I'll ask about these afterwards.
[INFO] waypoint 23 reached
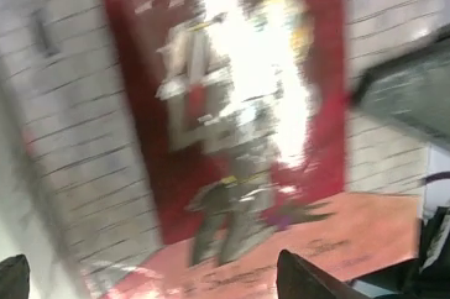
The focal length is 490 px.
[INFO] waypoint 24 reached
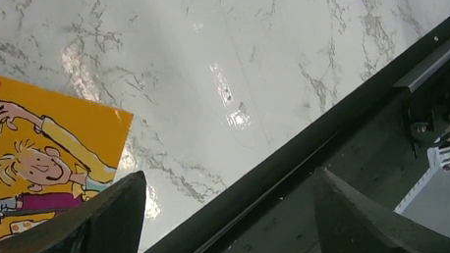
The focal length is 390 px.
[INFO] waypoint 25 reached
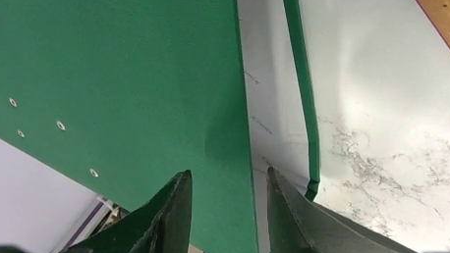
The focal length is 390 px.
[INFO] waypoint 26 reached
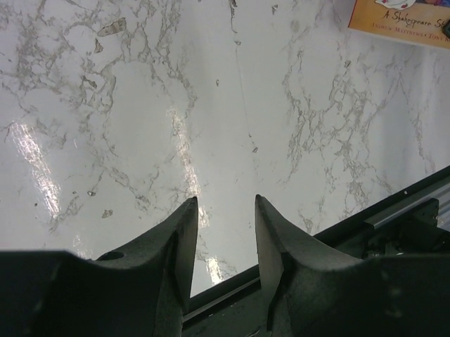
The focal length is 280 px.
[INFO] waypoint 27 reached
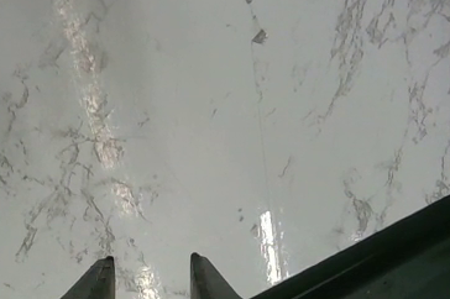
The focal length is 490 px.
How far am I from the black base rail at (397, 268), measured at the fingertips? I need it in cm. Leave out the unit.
27.8
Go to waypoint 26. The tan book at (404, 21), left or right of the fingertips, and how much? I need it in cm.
18.4 to the right
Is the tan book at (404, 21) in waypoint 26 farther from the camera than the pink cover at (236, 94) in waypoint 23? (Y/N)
Y.
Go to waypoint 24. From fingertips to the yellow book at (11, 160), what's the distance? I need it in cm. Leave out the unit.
10.3
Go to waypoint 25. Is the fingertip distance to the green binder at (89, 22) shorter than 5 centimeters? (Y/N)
N.
